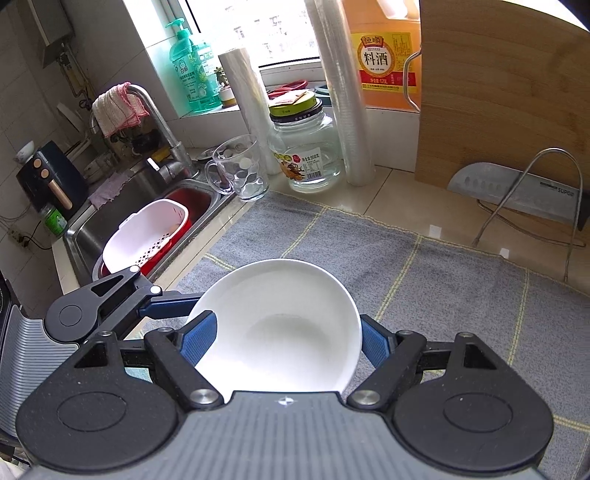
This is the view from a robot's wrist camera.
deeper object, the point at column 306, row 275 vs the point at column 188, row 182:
point at column 188, row 182
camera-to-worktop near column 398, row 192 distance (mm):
380
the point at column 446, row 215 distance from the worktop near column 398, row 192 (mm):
85
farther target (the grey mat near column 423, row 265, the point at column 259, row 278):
grey mat near column 423, row 265
